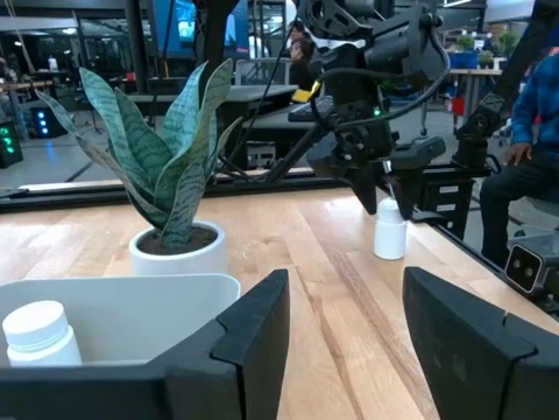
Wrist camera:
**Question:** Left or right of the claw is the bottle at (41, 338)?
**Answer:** Left.

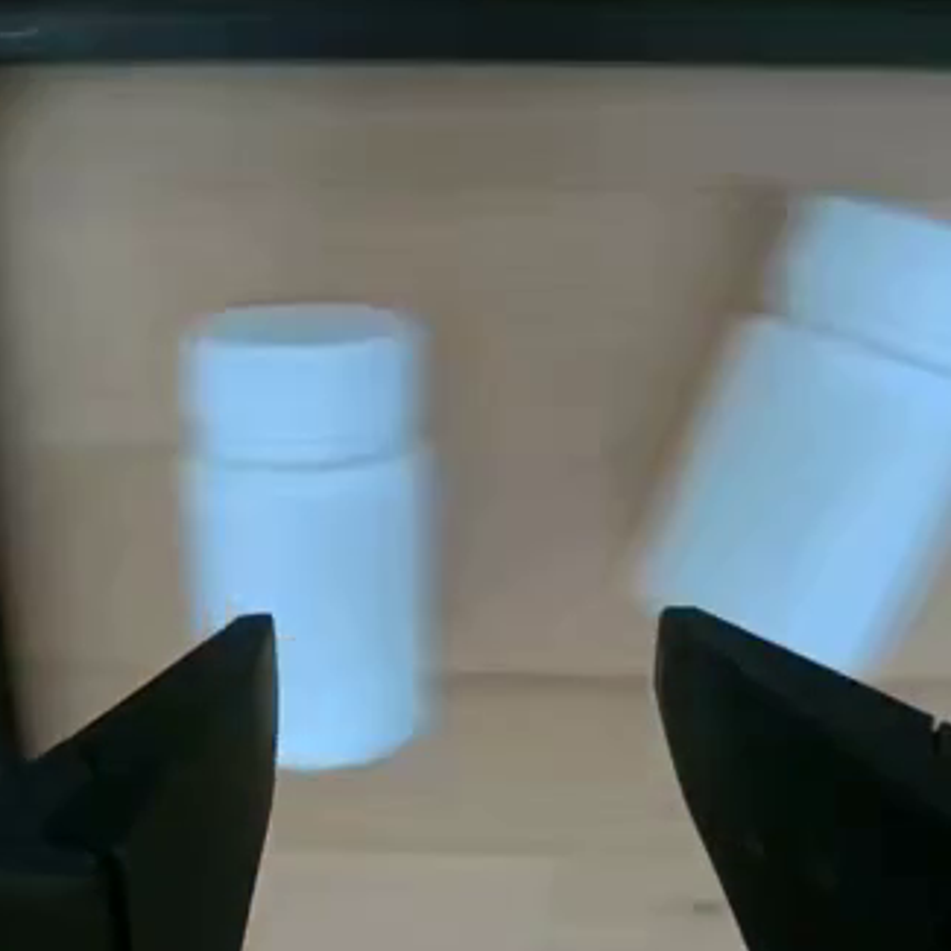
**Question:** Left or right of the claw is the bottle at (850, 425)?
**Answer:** Right.

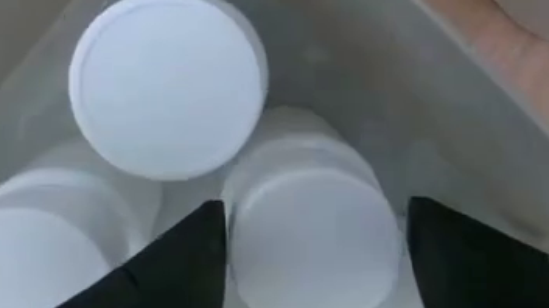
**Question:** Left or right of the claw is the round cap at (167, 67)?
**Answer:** Left.

